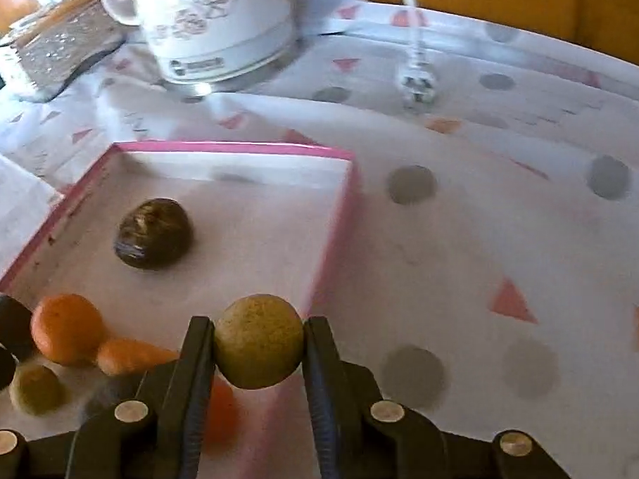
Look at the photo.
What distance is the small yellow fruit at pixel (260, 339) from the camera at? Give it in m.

0.107

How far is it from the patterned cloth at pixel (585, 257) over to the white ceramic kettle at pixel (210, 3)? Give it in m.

0.336

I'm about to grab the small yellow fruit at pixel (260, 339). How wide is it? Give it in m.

0.024

